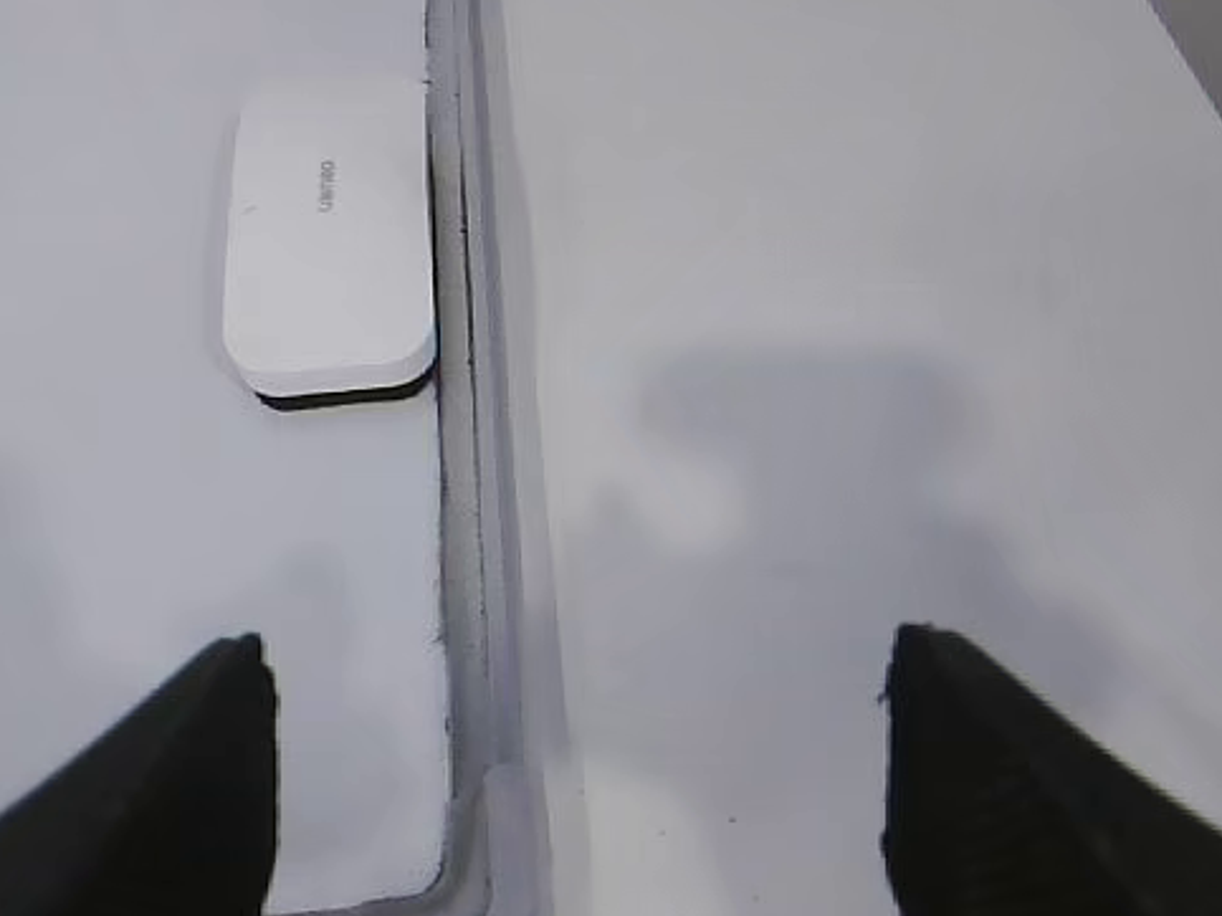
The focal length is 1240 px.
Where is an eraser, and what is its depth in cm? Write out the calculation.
Position in the image: (327, 241)
Edges: (226, 240), (431, 240)
Size in the image = 431 − 226 = 205 px
Real size ≈ 6.3 cm
Depth = focal length × real size ÷ size in the image = 1240 × 6.3 ÷ 205 = 38.1 cm
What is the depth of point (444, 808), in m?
0.301
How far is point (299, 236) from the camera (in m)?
0.382
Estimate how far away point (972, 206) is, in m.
0.438
